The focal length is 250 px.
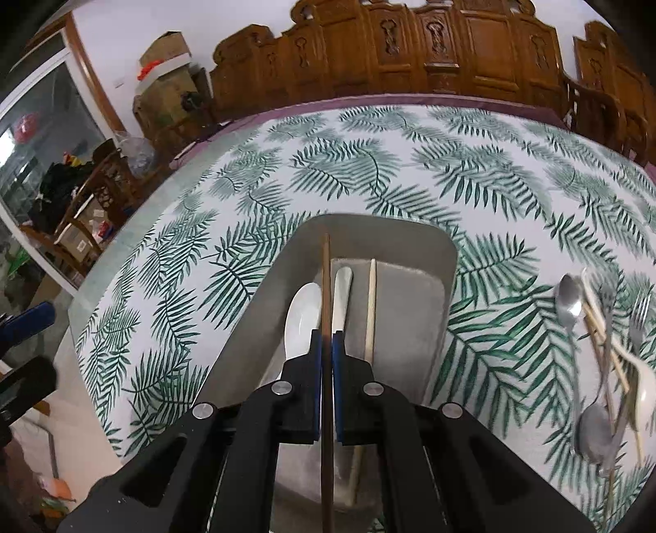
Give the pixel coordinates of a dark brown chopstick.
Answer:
(326, 279)

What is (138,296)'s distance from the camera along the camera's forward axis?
31.1 centimetres

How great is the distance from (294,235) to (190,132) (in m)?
1.757

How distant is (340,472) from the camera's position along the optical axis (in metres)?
0.129

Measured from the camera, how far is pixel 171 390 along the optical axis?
19.8cm

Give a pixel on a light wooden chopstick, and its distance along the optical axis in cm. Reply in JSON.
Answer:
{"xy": [371, 304], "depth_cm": 19.4}

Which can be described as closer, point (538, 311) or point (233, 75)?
point (538, 311)

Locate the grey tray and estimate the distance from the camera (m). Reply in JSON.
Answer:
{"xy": [414, 236], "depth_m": 0.175}

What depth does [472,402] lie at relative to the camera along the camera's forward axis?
0.435 feet

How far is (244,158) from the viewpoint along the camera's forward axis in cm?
50.2

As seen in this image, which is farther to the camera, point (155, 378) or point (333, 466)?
point (155, 378)

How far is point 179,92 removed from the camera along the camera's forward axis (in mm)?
1200

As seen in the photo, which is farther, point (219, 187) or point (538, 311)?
point (219, 187)

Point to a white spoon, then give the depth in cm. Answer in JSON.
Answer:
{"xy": [301, 314], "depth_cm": 18.9}

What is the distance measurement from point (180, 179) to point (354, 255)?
62.7 cm

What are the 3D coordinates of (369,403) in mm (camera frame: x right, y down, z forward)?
(14, 41, 74)

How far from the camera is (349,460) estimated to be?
0.133m

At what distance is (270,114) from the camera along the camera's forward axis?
3.900ft

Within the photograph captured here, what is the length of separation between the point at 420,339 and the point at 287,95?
151.9 cm

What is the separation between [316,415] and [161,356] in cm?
24.1

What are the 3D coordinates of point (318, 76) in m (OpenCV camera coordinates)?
(-0.041, -1.058, 1.023)
